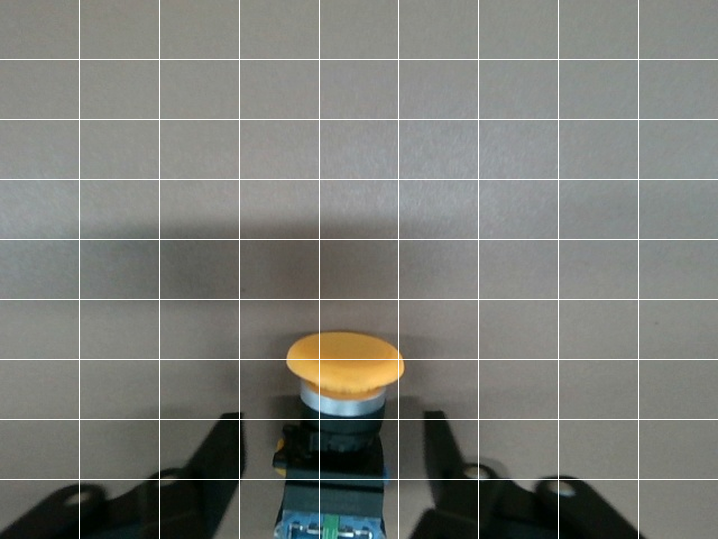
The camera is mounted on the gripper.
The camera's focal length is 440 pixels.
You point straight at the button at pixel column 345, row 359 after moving 0.5 centimetres to the right and 3.3 centimetres up.
